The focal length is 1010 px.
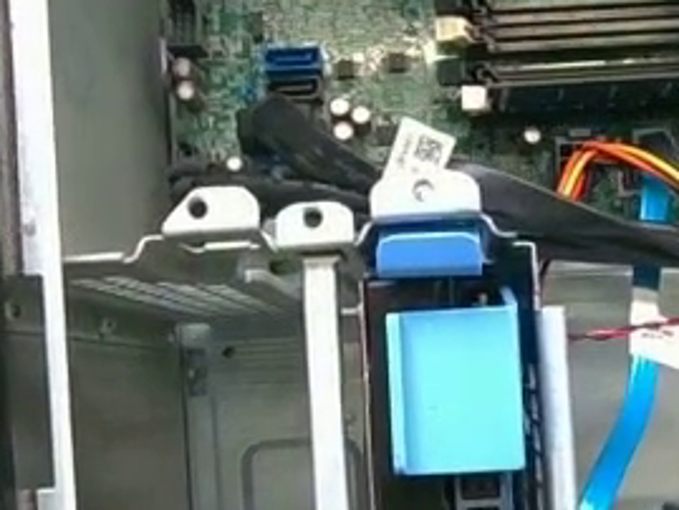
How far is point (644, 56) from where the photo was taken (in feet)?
0.98

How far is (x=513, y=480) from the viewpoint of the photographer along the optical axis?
16.1cm

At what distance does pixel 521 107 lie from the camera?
0.29 metres

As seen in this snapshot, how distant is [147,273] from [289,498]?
0.481 feet

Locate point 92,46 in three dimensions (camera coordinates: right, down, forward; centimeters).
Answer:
(-5.6, -4.7, 24.7)

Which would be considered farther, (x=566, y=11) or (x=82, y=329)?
(x=566, y=11)

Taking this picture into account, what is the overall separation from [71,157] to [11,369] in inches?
3.18

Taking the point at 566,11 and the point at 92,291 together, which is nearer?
the point at 92,291

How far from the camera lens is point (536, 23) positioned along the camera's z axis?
0.982ft

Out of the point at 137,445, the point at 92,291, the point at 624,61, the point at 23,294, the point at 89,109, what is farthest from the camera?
the point at 624,61

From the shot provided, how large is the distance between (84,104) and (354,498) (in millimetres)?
118

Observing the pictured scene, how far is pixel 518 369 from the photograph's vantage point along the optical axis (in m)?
0.16

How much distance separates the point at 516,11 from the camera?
0.30 m

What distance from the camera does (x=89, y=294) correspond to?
22.2 cm

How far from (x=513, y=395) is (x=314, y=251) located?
0.04 m

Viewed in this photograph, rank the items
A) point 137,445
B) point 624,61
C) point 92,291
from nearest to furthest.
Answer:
point 92,291, point 137,445, point 624,61

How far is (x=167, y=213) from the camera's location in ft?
0.97

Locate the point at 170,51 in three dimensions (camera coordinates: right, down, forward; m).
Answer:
(-0.048, -0.058, 0.308)

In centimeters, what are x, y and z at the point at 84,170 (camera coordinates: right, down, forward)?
(-5.5, -1.8, 23.2)

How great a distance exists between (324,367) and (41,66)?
62mm

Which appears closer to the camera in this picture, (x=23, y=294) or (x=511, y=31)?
(x=23, y=294)

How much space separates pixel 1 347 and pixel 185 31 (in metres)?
0.18

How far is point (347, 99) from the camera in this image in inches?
12.10
